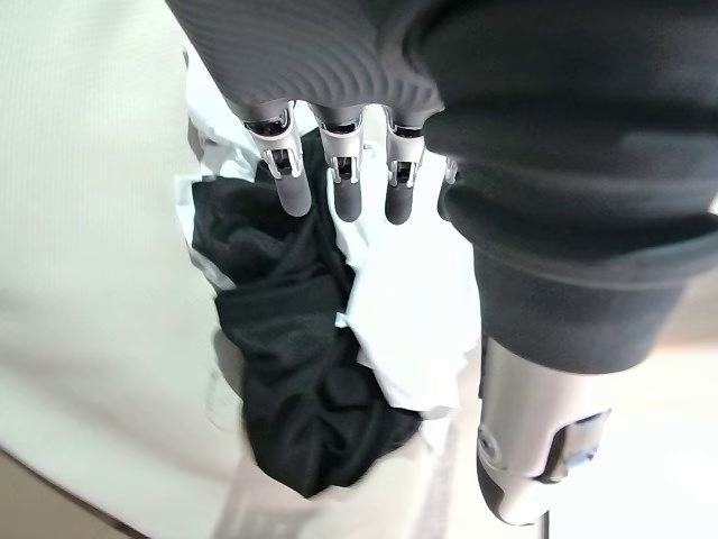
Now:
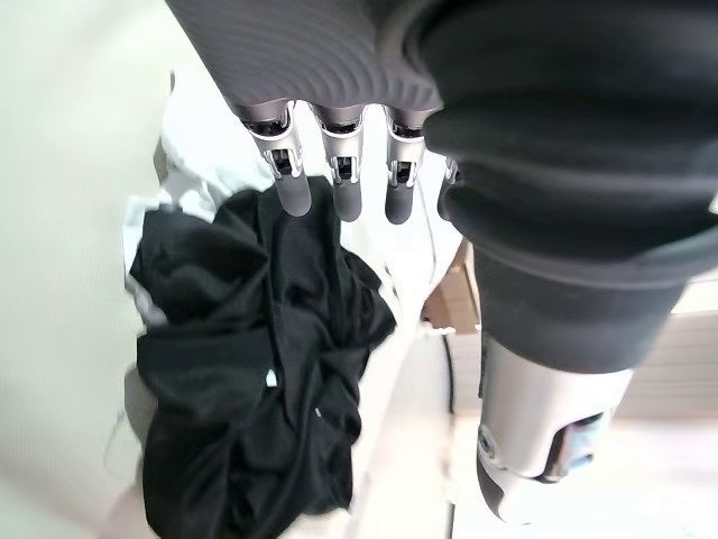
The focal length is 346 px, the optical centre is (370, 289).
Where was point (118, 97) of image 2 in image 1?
[143, 83]
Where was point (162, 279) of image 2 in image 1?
[222, 244]
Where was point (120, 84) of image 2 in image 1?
[142, 71]
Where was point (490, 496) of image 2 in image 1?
on the gripper
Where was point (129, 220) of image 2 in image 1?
[180, 200]
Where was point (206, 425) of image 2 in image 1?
[290, 369]
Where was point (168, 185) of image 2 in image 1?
[206, 160]
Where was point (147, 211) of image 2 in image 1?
[193, 184]
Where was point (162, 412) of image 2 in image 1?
[250, 363]
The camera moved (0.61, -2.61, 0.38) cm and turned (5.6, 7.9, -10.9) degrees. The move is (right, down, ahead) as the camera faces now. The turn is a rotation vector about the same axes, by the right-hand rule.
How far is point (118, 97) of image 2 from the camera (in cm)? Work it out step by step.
Match in image 1: (143, 83)
Lens distortion: small
With the camera's turn undone = (143, 83) rotated by (-5.6, -7.9, 10.9) degrees = (128, 65)
Shift in y = 65 - 97 = -32 px
Pixels from centre = 65 - 289 = -224 px
Depth = (focal length × move down - pixels from centre × move ahead) / shift = (346 × (-2.61) - (-224) × 0.38) / (-32) = (-903.06 - (-85.12)) / (-32) = -817.94 / (-32) = 25.6 cm
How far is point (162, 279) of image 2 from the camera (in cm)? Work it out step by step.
Match in image 1: (222, 244)
Lens distortion: small
With the camera's turn undone = (222, 244) rotated by (-5.6, -7.9, 10.9) degrees = (173, 243)
Shift in y = 243 - 279 = -36 px
Pixels from centre = 243 - 289 = -46 px
Depth = (focal length × move down - pixels from centre × move ahead) / shift = (346 × (-2.61) - (-46) × 0.38) / (-36) = (-903.06 - (-17.48)) / (-36) = -885.58 / (-36) = 24.6 cm
